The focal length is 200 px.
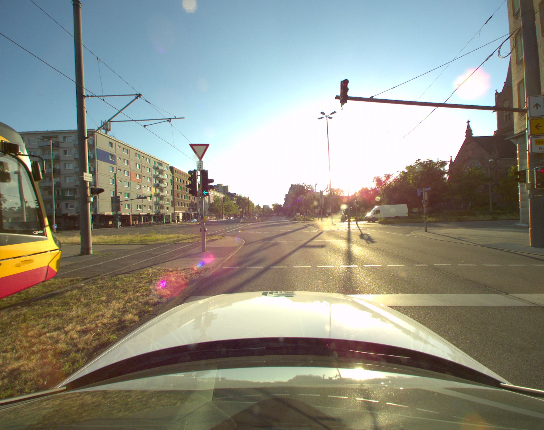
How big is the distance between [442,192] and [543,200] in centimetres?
2066

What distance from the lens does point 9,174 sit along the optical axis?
3.77 m

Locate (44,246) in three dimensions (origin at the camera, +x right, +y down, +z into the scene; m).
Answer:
(-4.63, 0.64, 4.08)

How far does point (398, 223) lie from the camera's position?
25346mm

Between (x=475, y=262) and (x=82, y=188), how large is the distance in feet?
49.2

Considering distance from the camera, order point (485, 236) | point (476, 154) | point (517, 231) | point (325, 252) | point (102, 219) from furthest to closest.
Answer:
1. point (476, 154)
2. point (102, 219)
3. point (517, 231)
4. point (485, 236)
5. point (325, 252)

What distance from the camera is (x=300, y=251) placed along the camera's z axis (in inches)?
331

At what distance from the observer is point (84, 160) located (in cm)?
896

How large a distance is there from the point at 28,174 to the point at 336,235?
13926 mm

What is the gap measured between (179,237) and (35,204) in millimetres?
11698

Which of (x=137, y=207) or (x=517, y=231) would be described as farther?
(x=137, y=207)

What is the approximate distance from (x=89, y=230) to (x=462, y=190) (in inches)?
2318

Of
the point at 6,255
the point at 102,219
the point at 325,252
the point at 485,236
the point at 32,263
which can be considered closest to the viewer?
the point at 6,255

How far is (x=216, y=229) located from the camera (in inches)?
983

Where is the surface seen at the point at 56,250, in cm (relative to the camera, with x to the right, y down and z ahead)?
(-466, 77, 432)

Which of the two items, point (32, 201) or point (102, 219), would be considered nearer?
point (32, 201)

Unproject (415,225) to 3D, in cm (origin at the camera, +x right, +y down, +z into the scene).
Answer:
(1509, 128, 2191)

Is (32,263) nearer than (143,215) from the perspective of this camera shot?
Yes

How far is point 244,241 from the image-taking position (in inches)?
476

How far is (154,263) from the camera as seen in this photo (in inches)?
270

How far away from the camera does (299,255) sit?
7.61 metres

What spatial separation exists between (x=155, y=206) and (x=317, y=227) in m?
58.5

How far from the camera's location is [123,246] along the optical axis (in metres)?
11.3
